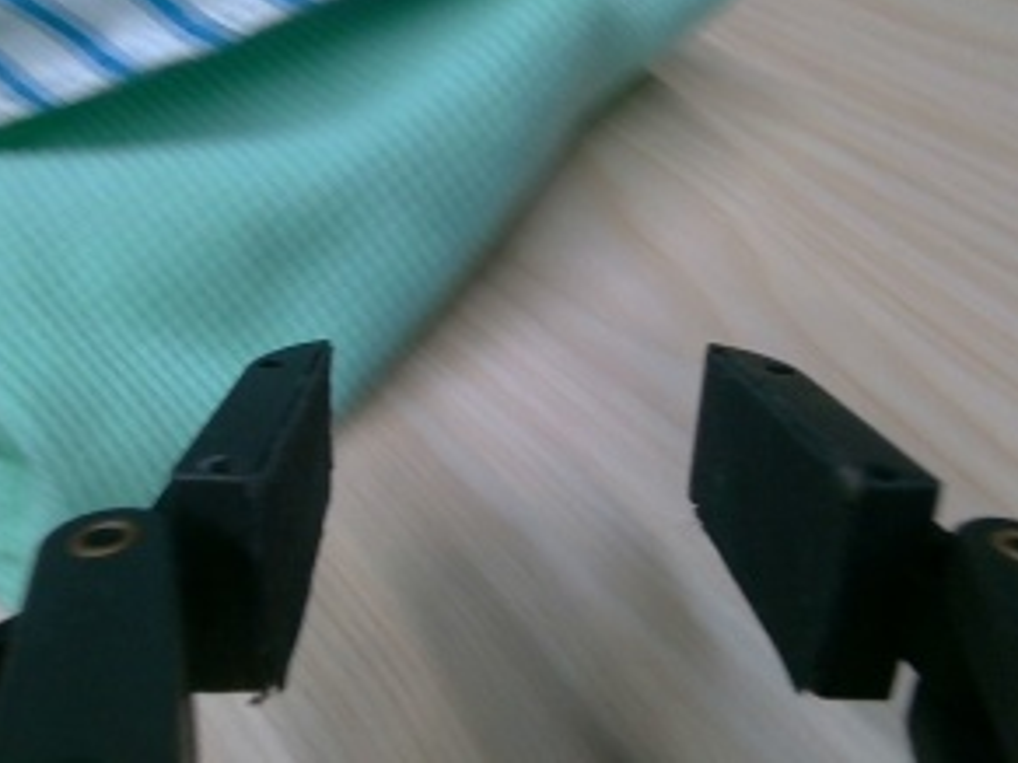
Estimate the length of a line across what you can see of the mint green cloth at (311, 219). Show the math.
Physical size: about 6.3 cm
Edges: (218, 58), (392, 357)
Apparent size = sqrt((392 - 218)^2 + (357 - 58)^2) = 346 px
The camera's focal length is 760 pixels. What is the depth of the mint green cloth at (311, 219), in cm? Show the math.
Depth = focal length * physical size / apparent size = 760 * 6.3 / 346 = 13.8 cm
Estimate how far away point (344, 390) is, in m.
0.137
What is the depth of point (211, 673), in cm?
6.9
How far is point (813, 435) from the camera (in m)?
0.074
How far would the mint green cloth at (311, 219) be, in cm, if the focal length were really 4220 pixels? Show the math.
Depth = focal length * physical size / apparent size = 4220 * 6.3 / 346 = 76.8 cm
